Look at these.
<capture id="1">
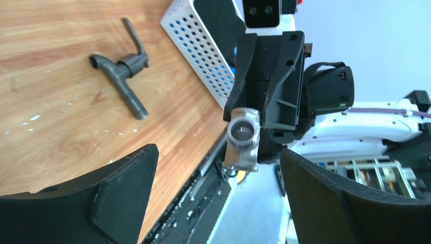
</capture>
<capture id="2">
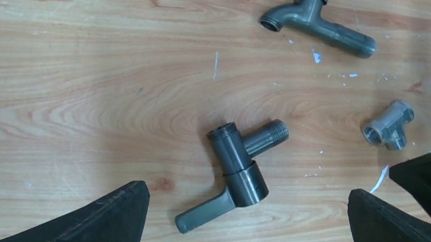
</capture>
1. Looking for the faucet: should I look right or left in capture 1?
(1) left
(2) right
1
